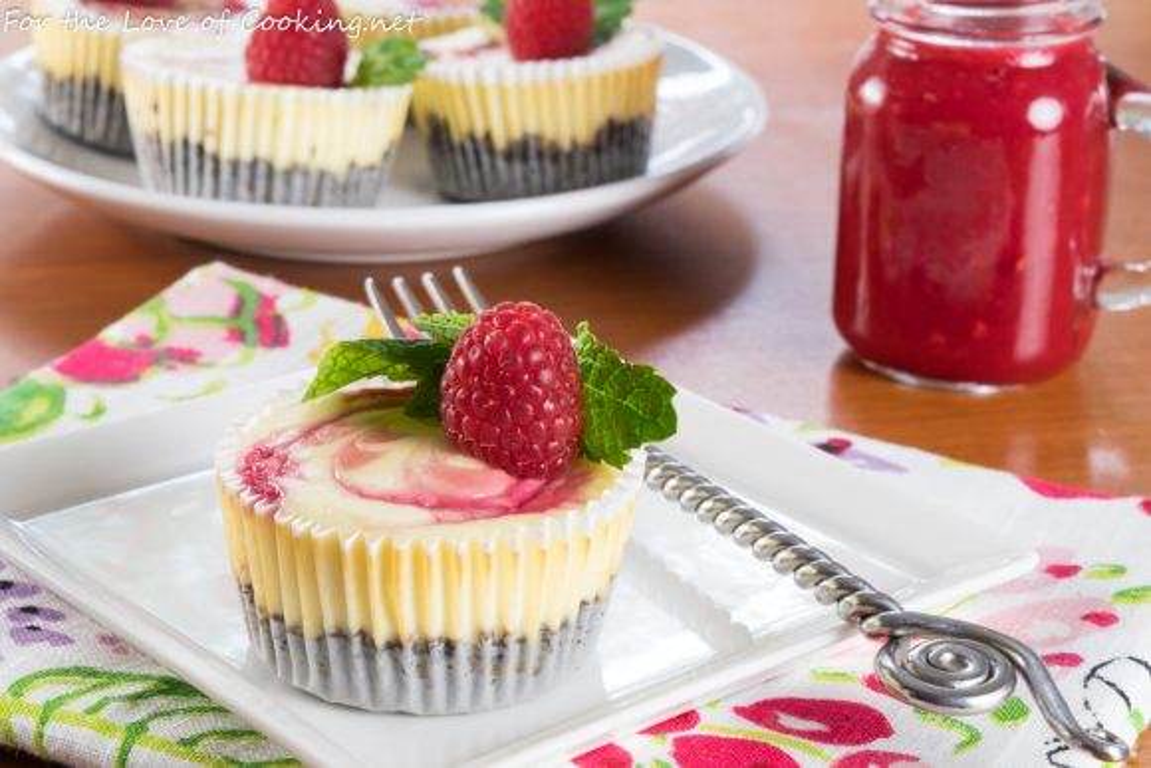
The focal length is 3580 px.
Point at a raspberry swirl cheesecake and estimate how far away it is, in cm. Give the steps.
Position in the image: (439, 514)
Opposite edges: (253, 641), (645, 368)
Apparent size = sqrt((645 - 253)^2 + (641 - 368)^2) = 478 px
Actual size: about 7.9 cm
Distance = focal length * actual size / apparent size = 3580 * 7.9 / 478 = 59.2 cm
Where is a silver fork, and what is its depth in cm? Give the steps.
Position in the image: (911, 636)
Opposite edges: (370, 278), (1120, 761)
Apparent size = sqrt((1120 - 370)^2 + (761 - 278)^2) = 892 px
Actual size: about 14.2 cm
Distance = focal length * actual size / apparent size = 3580 * 14.2 / 892 = 57.0 cm
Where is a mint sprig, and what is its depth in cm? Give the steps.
Position in the image: (602, 384)
Opposite edges: (328, 352), (673, 411)
Apparent size = sqrt((673 - 328)^2 + (411 - 352)^2) = 350 px
Actual size: about 5.9 cm
Distance = focal length * actual size / apparent size = 3580 * 5.9 / 350 = 60.3 cm
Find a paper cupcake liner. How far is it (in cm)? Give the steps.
Position in the image: (423, 598)
Opposite edges: (245, 602), (606, 598)
Apparent size = sqrt((606 - 245)^2 + (602 - 598)^2) = 361 px
Actual size: about 5.9 cm
Distance = focal length * actual size / apparent size = 3580 * 5.9 / 361 = 58.5 cm
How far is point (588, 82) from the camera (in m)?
0.873
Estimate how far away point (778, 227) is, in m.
0.871
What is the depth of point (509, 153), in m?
0.886
